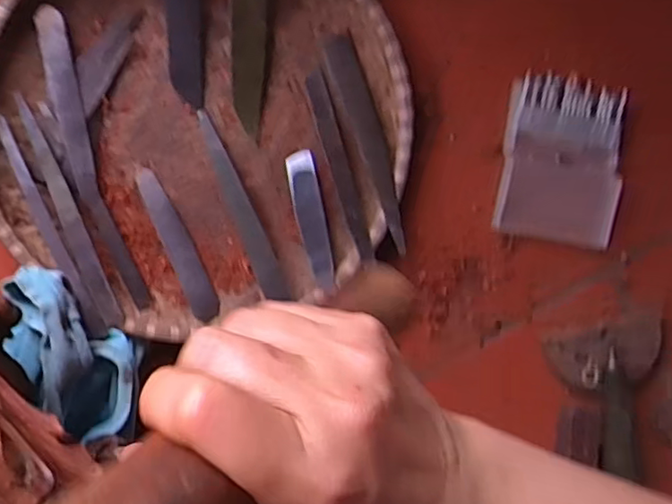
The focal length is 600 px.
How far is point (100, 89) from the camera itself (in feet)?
1.478

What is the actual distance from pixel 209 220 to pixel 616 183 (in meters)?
0.342

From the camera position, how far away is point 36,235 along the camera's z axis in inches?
17.10

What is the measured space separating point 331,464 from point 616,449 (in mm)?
448

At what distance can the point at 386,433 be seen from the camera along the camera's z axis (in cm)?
17.9

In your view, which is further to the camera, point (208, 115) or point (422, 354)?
point (422, 354)

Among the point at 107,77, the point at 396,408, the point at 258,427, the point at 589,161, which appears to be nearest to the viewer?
the point at 258,427

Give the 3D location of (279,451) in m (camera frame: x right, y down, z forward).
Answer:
(-0.015, 0.052, 0.159)

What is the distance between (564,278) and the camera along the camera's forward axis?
0.546 metres

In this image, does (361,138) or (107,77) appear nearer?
(107,77)

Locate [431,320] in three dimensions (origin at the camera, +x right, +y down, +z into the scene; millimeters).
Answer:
(77, 57, 526)

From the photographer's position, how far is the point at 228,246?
18.97 inches

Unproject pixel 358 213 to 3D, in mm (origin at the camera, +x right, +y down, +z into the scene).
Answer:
(17, -32, 496)

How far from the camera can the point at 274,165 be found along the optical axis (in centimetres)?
49.1

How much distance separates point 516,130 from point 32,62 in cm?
40.4

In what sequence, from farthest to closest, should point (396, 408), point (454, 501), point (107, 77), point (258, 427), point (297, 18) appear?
point (297, 18) > point (107, 77) > point (454, 501) > point (396, 408) > point (258, 427)

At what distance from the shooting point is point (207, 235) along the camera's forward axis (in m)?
0.477

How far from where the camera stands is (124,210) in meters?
0.461

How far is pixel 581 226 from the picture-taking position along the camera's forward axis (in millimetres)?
546

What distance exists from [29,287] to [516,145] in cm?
40.5

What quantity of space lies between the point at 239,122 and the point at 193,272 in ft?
0.422

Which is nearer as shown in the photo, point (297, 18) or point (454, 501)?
point (454, 501)

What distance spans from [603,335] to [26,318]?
459 mm
